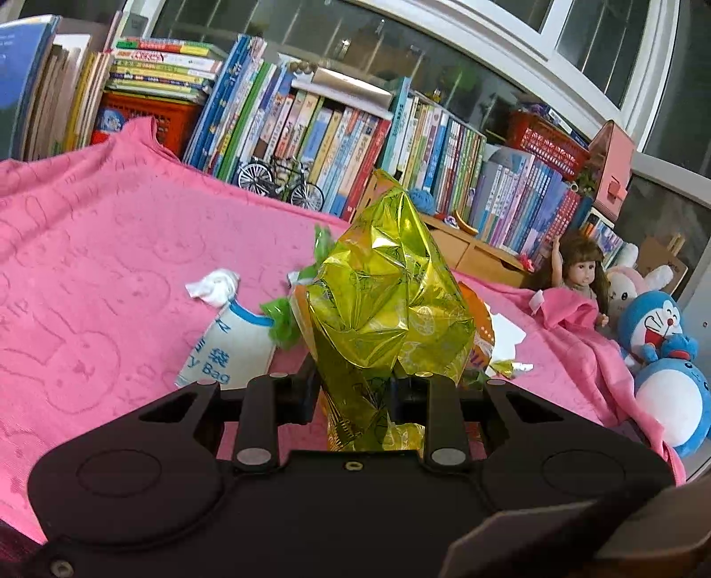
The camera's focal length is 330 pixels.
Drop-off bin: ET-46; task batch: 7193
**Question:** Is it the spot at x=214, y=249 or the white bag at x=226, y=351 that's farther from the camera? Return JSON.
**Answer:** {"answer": "spot at x=214, y=249"}

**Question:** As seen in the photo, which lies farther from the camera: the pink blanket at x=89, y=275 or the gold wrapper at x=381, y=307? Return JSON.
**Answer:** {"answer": "pink blanket"}

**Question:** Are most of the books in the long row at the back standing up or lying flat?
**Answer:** Most of them are standing upright.

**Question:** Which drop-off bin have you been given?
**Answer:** The drop-off bin is ET-46.

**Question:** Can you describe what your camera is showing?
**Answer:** A crumpled shiny gold wrapper is in front of my black gripper, with other scraps on a pink blanket and books, baskets and toys by the windows behind.

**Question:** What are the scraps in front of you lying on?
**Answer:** They are lying on a pink blanket.

